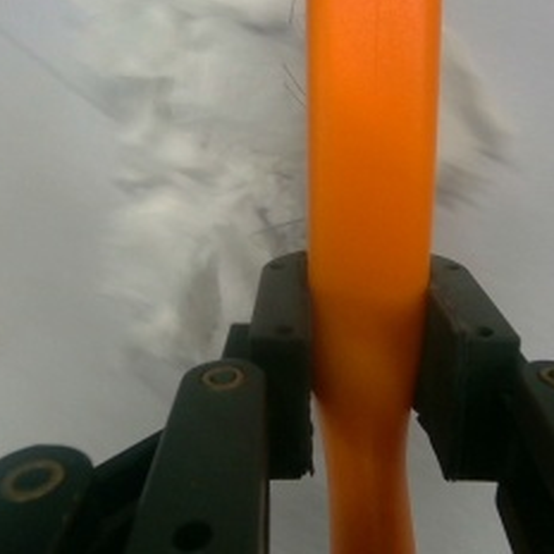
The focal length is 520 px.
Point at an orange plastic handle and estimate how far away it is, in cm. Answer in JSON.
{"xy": [373, 17], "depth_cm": 7.8}
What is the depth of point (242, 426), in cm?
6.2
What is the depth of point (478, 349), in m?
0.074
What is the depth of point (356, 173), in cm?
8.3
